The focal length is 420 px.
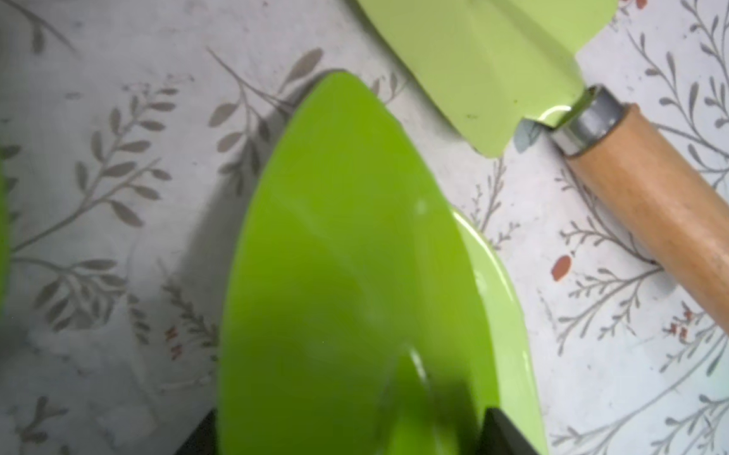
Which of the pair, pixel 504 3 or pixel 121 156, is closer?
pixel 121 156

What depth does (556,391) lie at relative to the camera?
0.455 ft

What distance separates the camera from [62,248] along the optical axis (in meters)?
0.09

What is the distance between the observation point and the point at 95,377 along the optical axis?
9.0 cm

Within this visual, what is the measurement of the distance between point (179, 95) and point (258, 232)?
3.5cm

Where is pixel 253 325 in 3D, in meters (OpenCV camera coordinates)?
(-0.021, 0.017, 0.082)

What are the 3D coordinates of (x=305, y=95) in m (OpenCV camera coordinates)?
(-0.014, -0.031, 0.102)

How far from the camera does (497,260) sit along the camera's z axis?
0.12 metres

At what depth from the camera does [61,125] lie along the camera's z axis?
8.3 cm

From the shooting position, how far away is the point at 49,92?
82mm

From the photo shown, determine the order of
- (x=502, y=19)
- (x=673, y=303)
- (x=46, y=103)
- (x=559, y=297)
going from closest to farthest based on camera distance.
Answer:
1. (x=46, y=103)
2. (x=502, y=19)
3. (x=559, y=297)
4. (x=673, y=303)

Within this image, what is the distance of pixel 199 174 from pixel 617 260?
13.3 cm

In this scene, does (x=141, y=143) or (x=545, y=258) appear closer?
(x=141, y=143)

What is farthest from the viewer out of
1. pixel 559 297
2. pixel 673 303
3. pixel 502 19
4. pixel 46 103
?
pixel 673 303

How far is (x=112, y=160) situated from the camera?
0.09 meters

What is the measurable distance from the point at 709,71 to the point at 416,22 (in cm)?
12.6

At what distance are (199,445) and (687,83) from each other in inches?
7.36

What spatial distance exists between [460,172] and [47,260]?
0.327 ft

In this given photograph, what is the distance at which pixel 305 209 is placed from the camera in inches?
3.42

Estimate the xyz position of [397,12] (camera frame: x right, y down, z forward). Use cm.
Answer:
(0.8, -5.1, 10.4)

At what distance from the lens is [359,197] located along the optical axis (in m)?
0.09

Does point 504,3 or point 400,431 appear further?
point 504,3

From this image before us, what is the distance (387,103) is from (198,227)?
5.5 cm
